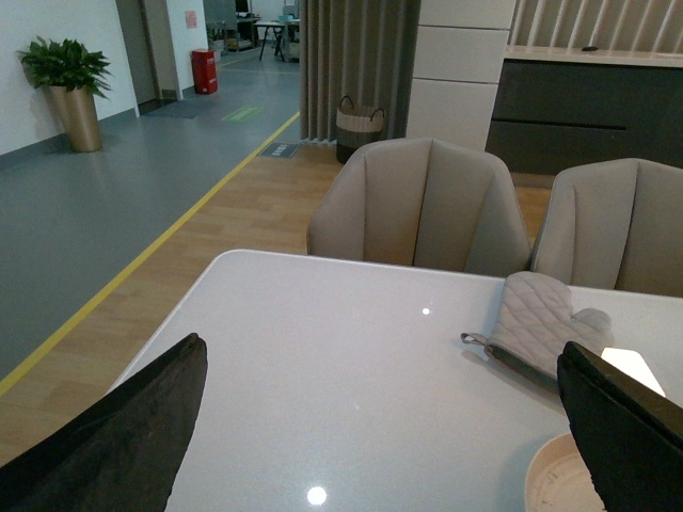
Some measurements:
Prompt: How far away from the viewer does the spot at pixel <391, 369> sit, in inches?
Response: About 22.5 inches from the camera.

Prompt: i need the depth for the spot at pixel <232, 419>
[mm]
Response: Close to 495 millimetres.

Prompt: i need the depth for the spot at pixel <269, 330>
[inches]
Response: Depth: 25.2 inches.

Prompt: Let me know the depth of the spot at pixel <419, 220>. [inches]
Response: Looks like 34.4 inches.

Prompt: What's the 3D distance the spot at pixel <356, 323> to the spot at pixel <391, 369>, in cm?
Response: About 10.8 centimetres.

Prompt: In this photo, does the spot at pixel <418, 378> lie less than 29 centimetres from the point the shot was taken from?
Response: nope

